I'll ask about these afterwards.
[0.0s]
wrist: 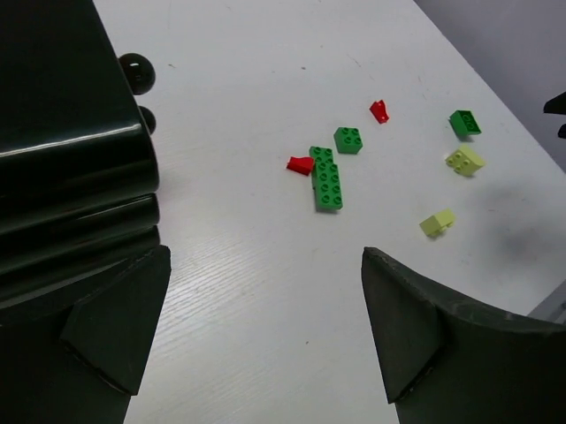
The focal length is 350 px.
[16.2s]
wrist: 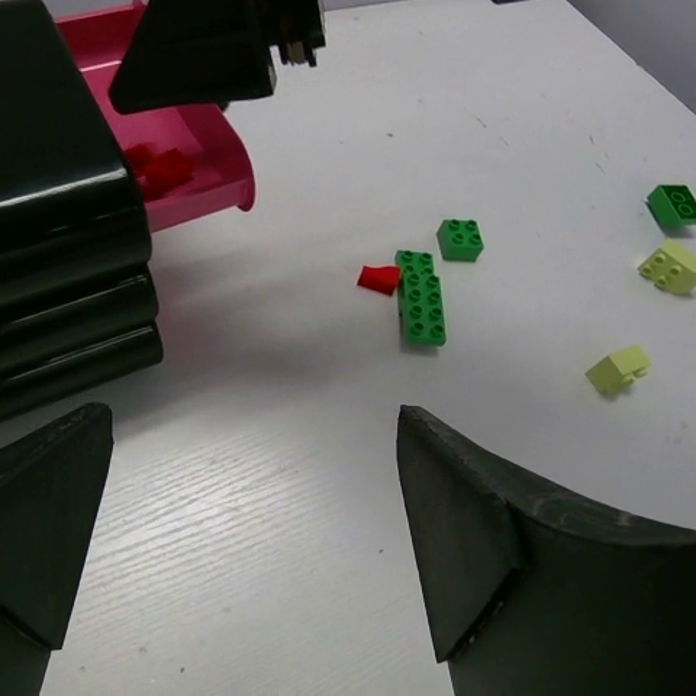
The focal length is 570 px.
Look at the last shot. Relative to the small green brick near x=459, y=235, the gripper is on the left.
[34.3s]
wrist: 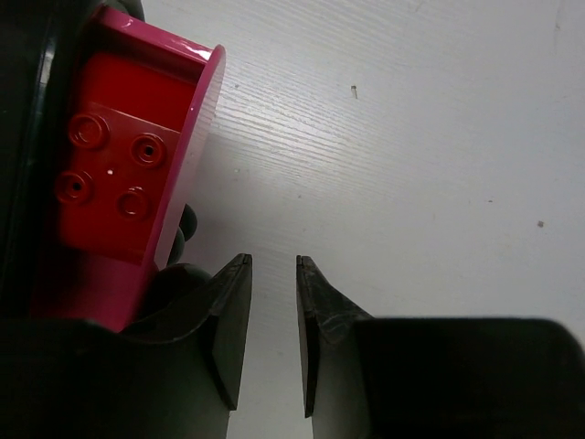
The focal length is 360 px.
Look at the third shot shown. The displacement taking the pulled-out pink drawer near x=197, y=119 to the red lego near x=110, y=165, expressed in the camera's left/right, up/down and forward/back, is 2cm to the left, 1cm down and 1cm back.
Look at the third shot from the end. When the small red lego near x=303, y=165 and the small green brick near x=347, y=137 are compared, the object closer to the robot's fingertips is the small red lego.
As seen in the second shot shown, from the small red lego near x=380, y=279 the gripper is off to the left.
